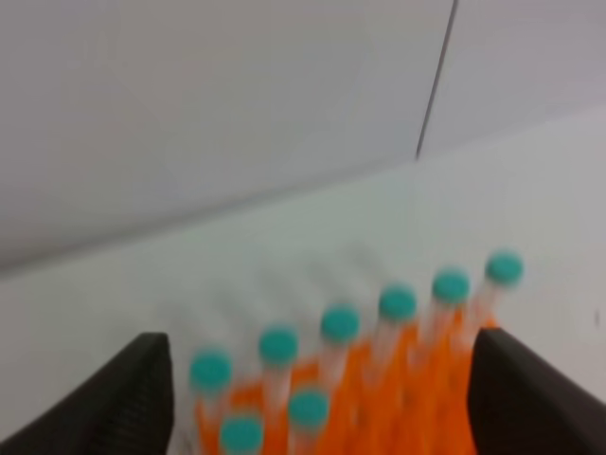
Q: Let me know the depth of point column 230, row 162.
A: About 468 millimeters.
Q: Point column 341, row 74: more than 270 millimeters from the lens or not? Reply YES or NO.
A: YES.
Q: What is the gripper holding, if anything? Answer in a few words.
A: Nothing that can be seen
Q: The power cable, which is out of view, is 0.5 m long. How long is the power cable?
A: The power cable is 0.5 m long.
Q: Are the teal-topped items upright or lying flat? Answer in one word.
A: Upright
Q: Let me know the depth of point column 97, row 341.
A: About 407 millimeters.
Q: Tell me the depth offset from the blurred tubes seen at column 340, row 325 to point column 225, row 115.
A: About 112 millimeters.
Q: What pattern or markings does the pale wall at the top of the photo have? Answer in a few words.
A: Plain, with a dark vertical line
